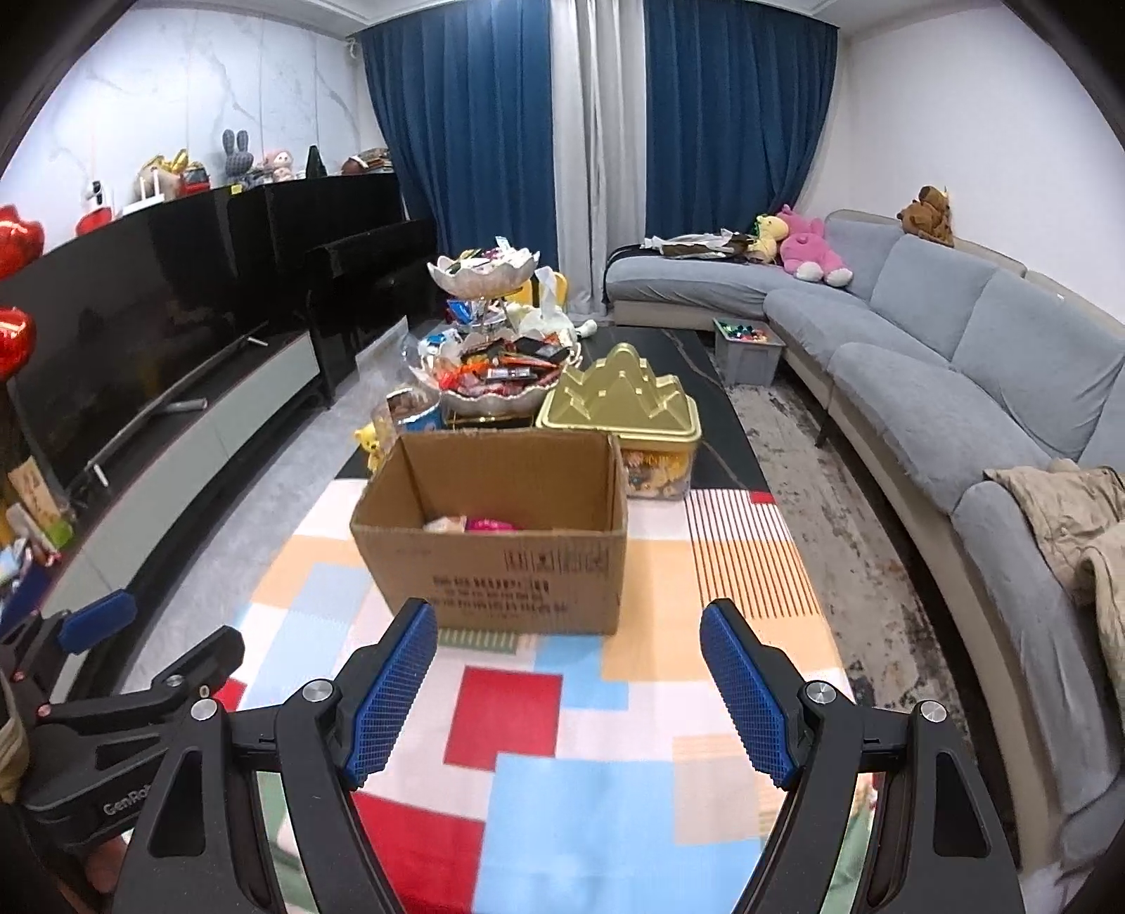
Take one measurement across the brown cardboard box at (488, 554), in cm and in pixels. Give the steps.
True size ≈ 20.1 cm
Opposite edges: (487, 629), (490, 431)
Size in pixels = √((490 - 487)² + (629 - 431)²) = 198 px
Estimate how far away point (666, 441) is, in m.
0.51
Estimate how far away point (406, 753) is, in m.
0.32
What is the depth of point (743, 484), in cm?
60.1
